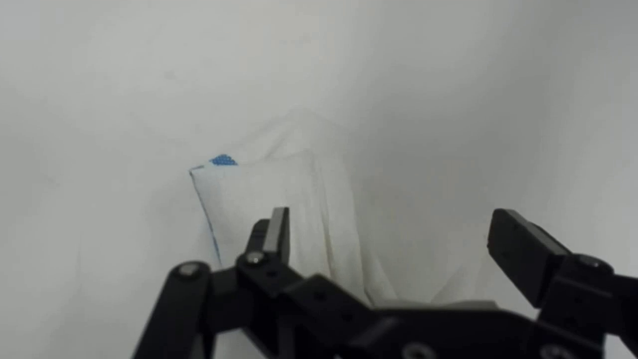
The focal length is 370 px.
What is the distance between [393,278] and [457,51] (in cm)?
17.6

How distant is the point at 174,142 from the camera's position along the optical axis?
280 millimetres

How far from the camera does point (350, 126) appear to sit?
27.2cm

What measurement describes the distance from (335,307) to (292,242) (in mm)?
167

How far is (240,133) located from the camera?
277mm

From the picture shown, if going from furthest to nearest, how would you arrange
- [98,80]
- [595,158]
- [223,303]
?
[98,80] → [595,158] → [223,303]

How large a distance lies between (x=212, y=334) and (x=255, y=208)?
15.2 cm

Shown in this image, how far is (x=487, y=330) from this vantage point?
89mm

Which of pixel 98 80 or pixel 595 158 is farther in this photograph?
pixel 98 80

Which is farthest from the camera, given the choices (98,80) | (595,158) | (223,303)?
(98,80)

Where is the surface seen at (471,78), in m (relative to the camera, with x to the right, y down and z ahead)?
(0.114, -0.077, 0.273)

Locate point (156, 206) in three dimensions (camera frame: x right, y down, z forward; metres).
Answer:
(-0.121, 0.019, 0.273)

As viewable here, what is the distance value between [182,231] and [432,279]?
0.595 feet

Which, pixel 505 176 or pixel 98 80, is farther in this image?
pixel 98 80

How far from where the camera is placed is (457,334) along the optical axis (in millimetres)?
88

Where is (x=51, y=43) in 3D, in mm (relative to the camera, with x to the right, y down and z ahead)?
(-221, -114, 303)

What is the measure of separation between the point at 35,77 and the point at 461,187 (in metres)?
0.35

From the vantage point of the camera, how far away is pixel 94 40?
30.0cm

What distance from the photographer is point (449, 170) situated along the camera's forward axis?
262 millimetres

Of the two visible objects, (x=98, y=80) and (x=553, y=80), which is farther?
(x=98, y=80)

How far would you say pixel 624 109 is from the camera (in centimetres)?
26.1

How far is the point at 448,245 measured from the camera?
9.98 inches

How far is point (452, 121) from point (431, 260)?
0.10 meters
